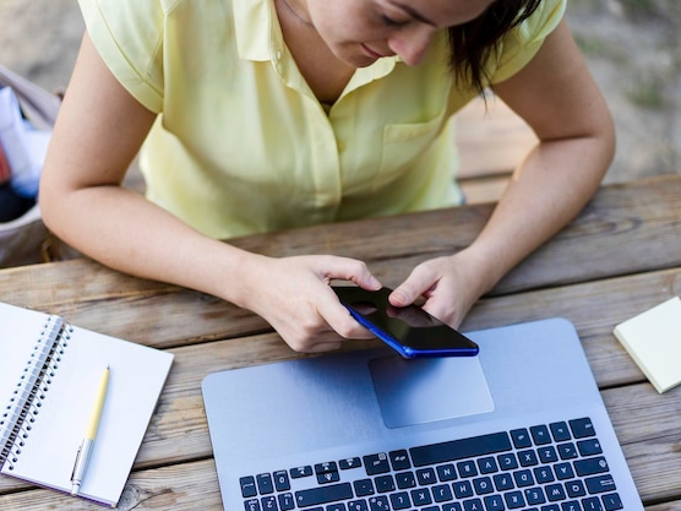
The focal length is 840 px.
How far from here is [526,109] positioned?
1.18 meters

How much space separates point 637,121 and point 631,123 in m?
0.02

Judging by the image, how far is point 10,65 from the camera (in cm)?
204

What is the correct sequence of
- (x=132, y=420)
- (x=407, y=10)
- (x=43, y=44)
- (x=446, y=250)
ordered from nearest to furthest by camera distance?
(x=407, y=10) < (x=132, y=420) < (x=446, y=250) < (x=43, y=44)

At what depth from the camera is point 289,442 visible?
945 mm

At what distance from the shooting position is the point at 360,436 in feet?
3.15

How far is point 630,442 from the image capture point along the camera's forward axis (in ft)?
3.27

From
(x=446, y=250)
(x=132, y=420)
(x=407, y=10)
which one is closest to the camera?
(x=407, y=10)

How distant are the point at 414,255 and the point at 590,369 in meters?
0.26

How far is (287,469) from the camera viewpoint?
0.93m

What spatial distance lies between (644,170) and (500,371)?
1345 millimetres

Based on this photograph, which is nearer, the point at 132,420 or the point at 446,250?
the point at 132,420

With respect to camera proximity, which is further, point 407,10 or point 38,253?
point 38,253

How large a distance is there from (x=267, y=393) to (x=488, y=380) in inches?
10.5

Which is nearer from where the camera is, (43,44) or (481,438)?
(481,438)

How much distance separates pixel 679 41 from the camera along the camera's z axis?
92.7 inches

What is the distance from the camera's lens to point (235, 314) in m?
1.05

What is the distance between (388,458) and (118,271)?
0.41 m

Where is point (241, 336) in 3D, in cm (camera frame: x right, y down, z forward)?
(-12, 10, 103)

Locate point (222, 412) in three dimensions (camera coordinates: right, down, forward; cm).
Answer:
(-14, 18, 96)

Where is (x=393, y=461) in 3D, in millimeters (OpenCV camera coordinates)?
(60, 232, 946)

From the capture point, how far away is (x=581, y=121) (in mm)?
1188

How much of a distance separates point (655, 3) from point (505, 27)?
1673 millimetres
